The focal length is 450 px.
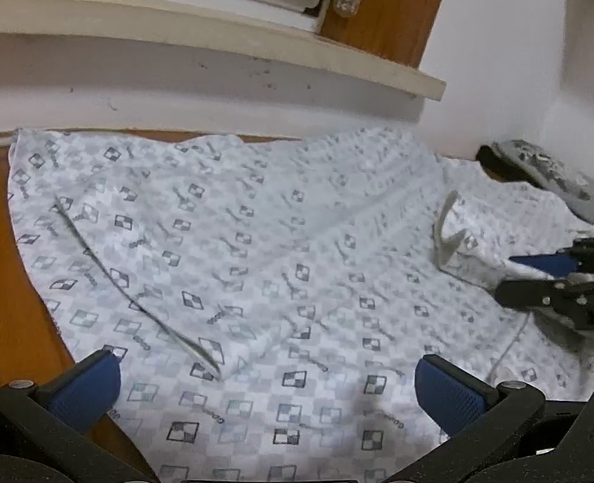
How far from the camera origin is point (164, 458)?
13.2cm

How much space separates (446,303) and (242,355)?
15.2cm

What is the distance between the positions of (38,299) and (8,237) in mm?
50

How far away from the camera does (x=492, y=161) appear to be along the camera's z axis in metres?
0.746

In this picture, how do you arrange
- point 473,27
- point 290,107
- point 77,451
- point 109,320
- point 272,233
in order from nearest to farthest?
1. point 77,451
2. point 109,320
3. point 272,233
4. point 290,107
5. point 473,27

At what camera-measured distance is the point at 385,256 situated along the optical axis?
11.81 inches

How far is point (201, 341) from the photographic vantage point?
178 millimetres

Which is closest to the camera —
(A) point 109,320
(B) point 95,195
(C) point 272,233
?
(A) point 109,320

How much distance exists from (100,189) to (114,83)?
155 mm

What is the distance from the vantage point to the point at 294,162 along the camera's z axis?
0.381 metres

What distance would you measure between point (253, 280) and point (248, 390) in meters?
0.071

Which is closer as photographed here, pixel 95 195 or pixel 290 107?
pixel 95 195

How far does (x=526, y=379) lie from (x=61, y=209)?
27.1 cm

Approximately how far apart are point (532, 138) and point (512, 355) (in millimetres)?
842

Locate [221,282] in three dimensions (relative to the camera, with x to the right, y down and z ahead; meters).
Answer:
(-0.037, 0.020, 0.219)

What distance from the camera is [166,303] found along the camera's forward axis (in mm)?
193

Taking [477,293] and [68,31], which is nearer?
[68,31]

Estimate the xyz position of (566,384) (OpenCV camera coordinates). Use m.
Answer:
(0.164, 0.085, 0.230)

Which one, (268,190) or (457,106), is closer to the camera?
(268,190)

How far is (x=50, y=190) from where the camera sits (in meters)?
0.231

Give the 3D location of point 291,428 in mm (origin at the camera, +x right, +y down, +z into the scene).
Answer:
(-1, 70, 160)

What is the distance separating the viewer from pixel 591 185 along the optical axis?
0.745 metres

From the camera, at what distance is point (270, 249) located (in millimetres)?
260
